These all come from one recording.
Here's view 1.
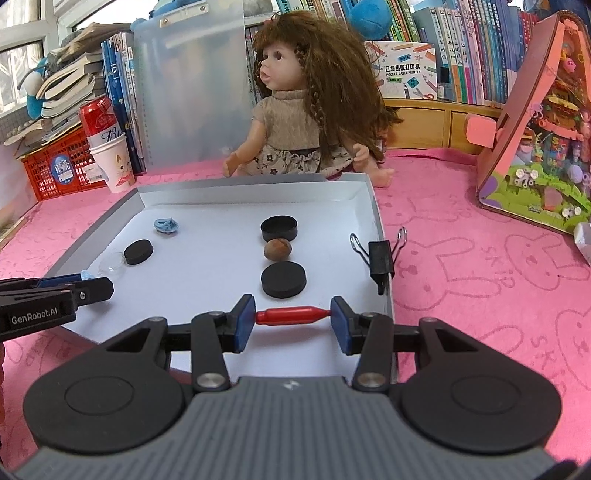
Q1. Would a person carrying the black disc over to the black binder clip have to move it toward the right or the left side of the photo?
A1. right

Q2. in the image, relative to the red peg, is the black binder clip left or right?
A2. right

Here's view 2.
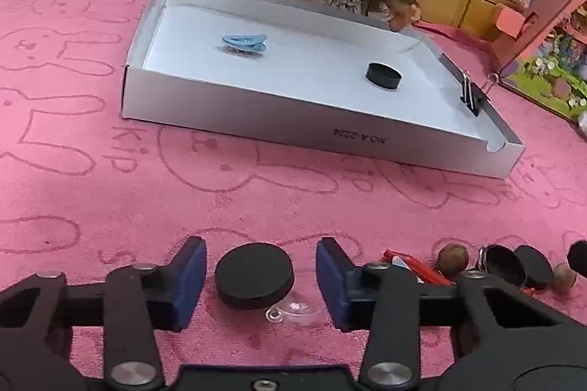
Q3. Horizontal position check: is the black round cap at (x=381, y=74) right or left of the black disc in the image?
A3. right

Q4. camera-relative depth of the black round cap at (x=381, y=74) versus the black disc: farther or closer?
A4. farther

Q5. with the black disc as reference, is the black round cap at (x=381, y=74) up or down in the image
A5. up

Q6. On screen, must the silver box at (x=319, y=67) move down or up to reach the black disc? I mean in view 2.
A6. down

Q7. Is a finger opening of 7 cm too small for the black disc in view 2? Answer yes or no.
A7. No

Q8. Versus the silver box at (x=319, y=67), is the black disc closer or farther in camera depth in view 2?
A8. closer

